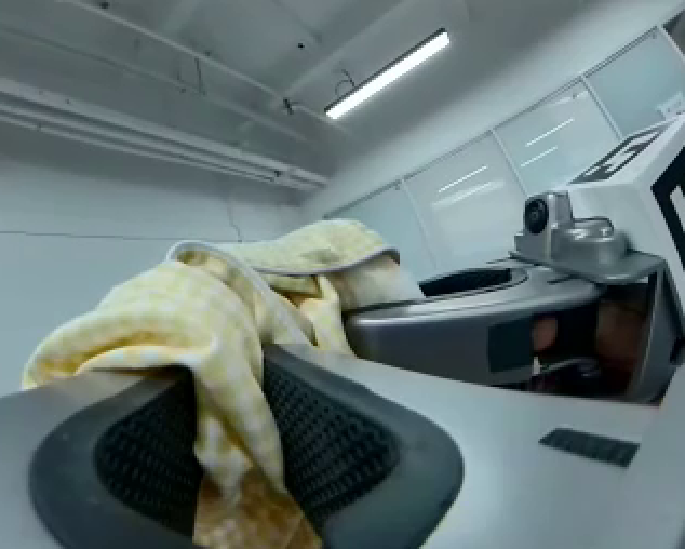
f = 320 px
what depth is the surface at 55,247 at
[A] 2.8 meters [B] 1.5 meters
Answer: [B]
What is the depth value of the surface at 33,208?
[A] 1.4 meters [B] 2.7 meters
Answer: [A]
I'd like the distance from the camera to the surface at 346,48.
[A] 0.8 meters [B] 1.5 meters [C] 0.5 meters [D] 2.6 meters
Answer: [D]
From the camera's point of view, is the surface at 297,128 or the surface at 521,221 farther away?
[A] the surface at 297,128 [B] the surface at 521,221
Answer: [A]
